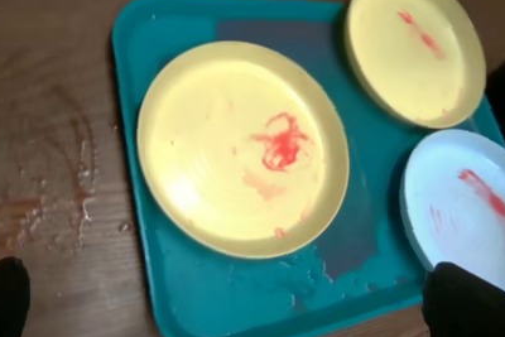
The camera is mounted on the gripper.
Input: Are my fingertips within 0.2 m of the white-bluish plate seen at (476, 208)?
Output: No.
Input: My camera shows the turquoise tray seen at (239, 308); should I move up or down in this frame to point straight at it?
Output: Down.
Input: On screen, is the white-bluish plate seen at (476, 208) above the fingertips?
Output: Yes.
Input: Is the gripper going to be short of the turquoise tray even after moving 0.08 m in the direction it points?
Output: Yes.
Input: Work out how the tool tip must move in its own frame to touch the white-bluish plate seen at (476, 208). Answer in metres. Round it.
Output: Right: 0.25 m / down: 0.18 m / forward: 0.27 m.
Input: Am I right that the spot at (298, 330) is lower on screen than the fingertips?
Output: Yes.
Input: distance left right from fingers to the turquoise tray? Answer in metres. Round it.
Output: Right: 0.01 m.
